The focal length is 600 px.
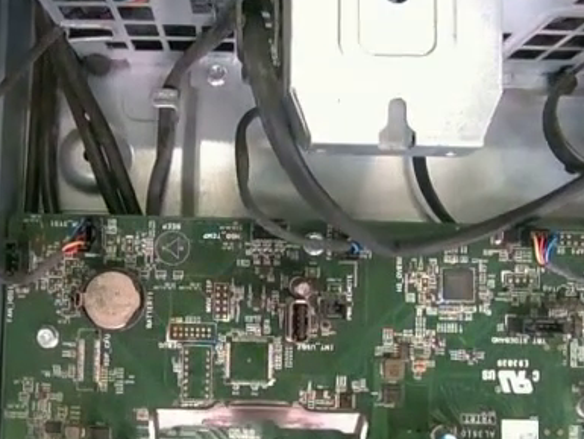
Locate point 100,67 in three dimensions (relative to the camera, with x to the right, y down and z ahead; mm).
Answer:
(-75, -59, 231)

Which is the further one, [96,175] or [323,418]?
[96,175]

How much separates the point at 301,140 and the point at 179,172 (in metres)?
0.097

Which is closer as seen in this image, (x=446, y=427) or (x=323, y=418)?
(x=323, y=418)

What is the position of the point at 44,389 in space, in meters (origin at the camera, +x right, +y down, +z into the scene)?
(-0.088, 0.060, 0.204)

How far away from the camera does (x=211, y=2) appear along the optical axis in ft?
0.611

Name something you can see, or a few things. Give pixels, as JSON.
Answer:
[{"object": "cpu cover", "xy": [263, 418]}]

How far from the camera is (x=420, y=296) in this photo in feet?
0.720

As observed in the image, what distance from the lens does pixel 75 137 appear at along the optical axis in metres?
0.228

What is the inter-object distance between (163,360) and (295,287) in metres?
0.054

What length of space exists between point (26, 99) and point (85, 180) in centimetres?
3.8

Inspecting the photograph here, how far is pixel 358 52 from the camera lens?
0.140m

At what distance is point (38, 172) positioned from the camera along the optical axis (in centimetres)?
22.4

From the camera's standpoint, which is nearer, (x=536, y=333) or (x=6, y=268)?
(x=6, y=268)

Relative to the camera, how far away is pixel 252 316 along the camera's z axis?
0.213 meters

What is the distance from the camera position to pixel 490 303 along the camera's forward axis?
222mm

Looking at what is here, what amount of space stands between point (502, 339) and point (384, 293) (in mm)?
45

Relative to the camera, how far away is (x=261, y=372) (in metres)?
0.212
